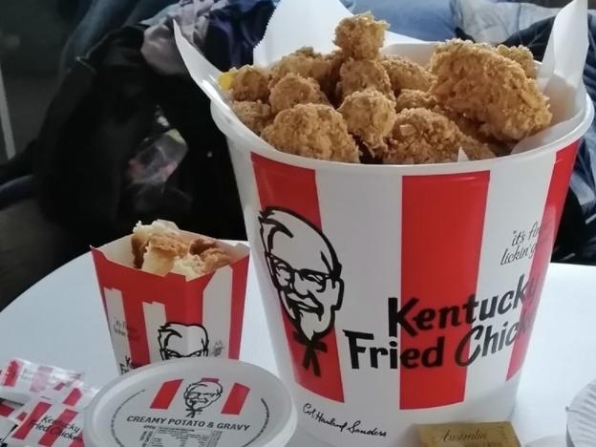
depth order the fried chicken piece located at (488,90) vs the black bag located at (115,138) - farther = black bag
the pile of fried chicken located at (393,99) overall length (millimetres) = 179
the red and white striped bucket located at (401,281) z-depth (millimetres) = 743
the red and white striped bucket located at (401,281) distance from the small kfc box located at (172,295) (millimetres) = 146
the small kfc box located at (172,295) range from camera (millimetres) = 799
